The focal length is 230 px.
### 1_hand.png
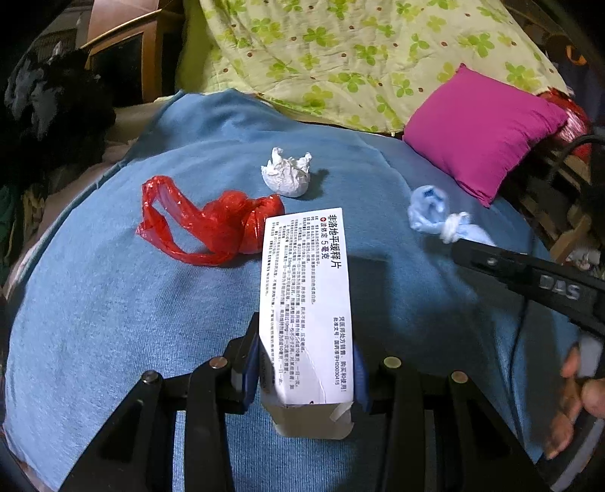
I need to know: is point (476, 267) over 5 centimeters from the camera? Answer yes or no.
yes
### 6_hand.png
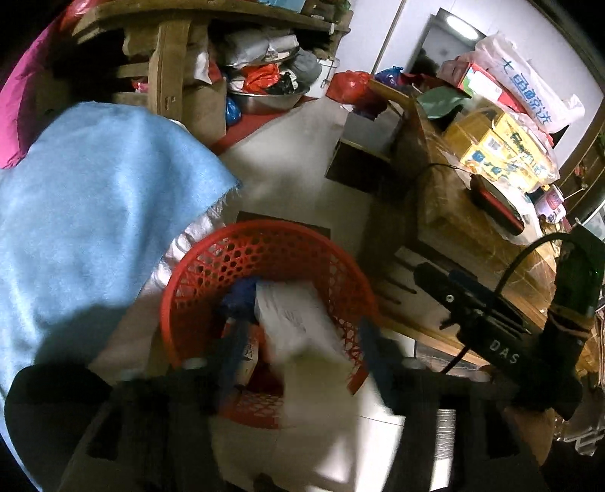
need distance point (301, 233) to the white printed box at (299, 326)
11.7 centimeters
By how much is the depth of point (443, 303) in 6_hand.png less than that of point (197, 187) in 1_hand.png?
12.4 centimeters
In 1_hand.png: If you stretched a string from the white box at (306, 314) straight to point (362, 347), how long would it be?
2.8 centimeters
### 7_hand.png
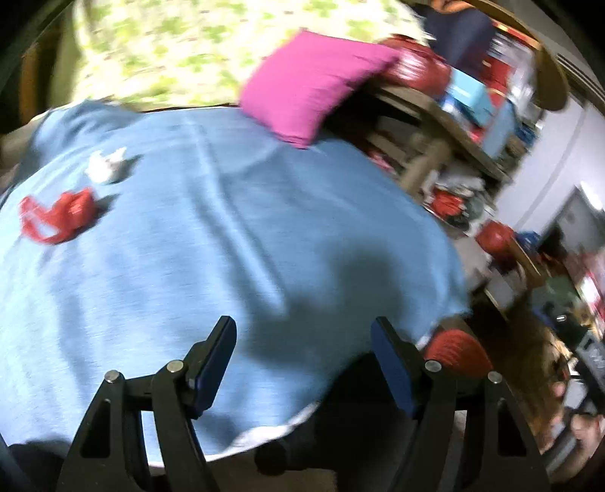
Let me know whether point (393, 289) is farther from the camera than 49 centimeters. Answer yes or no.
no
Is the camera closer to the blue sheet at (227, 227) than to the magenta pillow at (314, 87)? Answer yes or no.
yes
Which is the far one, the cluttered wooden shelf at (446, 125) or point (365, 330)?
the cluttered wooden shelf at (446, 125)
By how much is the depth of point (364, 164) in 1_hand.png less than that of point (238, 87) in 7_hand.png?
33.5 centimeters
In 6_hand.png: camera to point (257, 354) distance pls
27.4 centimeters
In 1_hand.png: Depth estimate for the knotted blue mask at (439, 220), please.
14.2 centimeters
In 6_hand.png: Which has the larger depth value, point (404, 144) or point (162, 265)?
point (404, 144)
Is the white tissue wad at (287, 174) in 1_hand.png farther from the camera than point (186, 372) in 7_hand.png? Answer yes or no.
yes
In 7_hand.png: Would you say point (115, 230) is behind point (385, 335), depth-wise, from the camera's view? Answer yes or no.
yes
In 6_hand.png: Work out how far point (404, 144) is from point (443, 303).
63.0 centimeters
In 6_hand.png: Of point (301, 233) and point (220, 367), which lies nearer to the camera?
point (220, 367)
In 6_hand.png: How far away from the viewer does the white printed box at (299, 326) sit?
26.6 centimeters
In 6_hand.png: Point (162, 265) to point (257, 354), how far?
15.9 centimeters
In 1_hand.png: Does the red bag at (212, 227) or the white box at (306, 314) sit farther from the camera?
the red bag
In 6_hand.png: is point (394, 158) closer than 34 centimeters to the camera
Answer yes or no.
no
